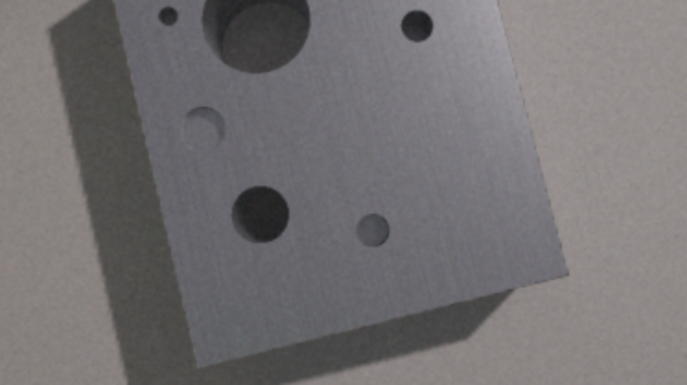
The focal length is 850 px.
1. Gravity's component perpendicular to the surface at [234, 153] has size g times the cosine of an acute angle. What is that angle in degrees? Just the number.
0
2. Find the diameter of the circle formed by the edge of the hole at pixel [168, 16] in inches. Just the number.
0.3
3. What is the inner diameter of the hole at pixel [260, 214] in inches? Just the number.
0.9
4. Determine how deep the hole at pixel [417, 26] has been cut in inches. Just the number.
1.0
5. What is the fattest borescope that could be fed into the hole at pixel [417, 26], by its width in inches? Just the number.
0.5
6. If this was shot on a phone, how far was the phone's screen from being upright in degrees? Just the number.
88
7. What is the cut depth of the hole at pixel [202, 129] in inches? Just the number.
0.2
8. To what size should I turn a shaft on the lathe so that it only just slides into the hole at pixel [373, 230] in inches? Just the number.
0.5
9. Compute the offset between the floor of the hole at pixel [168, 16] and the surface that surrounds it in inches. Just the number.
0.4
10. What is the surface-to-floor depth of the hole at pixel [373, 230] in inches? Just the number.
0.6
